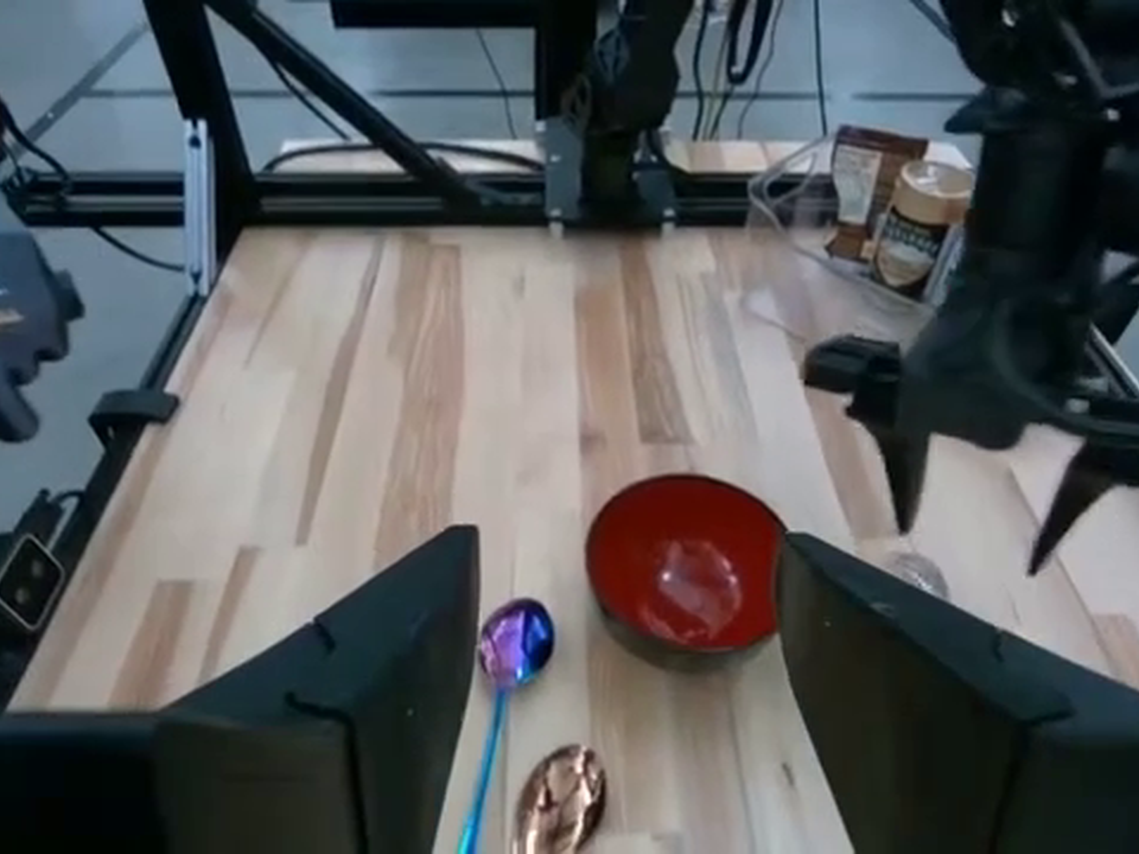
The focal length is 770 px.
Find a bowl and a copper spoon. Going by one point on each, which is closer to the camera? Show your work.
Bowl: pixel (682, 546), depth ≈ 45.2 cm
Copper spoon: pixel (561, 807), depth ≈ 36.7 cm
Depths: 36.7 < 45.2
Answer: copper spoon
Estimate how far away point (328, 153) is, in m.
0.84
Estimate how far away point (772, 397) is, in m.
0.60
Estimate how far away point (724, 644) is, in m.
0.40
